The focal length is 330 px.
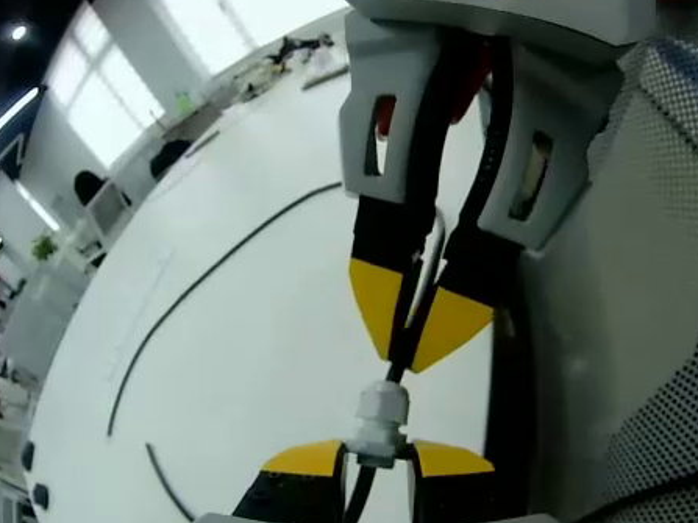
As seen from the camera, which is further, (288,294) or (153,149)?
(153,149)

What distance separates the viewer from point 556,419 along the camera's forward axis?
0.543ft

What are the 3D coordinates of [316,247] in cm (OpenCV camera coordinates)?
(-3.8, -1.7, 38.2)

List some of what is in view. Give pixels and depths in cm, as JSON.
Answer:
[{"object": "white gland", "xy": [380, 417], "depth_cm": 10.1}]

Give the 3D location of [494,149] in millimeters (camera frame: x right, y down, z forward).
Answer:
(40, -33, 83)

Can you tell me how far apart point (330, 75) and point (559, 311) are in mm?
964

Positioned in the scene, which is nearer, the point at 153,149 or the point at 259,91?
the point at 259,91

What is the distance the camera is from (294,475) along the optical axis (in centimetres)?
7.7

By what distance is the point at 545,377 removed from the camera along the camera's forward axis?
0.19 m

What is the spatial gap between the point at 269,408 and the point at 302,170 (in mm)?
390

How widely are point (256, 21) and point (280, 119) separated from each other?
1.64 metres

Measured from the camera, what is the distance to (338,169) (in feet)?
1.59

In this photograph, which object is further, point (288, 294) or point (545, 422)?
point (288, 294)

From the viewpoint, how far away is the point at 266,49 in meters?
1.92

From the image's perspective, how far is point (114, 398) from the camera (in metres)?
0.39

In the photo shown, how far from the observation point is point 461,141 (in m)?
0.40

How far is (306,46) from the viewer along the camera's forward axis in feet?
4.29

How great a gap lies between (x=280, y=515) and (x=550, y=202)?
0.350 ft
